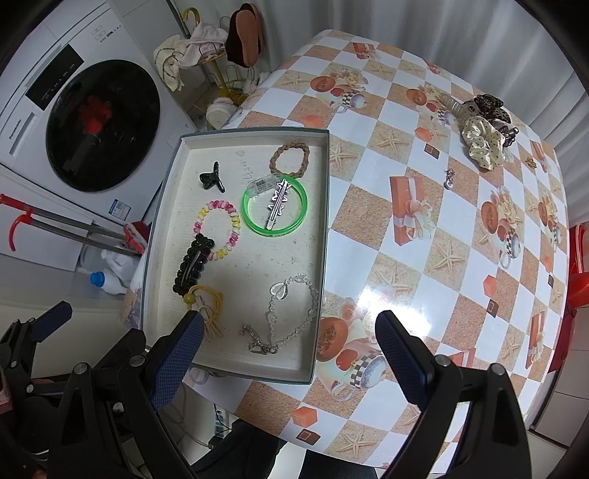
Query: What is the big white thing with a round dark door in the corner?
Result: A front-loading washing machine
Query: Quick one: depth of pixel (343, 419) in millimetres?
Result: Approx. 214 millimetres.
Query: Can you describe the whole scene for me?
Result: A table with a checked, seashell-patterned cover holds a shallow tray of bracelets, hair accessories and other small trinkets, with a few more accessories lying on the far side of the table. A white front-loading washing machine stands nearby, and pale curtains hang behind the table. Dark gripper jaws reach in from the bottom of the view.
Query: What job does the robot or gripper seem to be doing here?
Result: Apparently sorting or gathering accessories into a tray
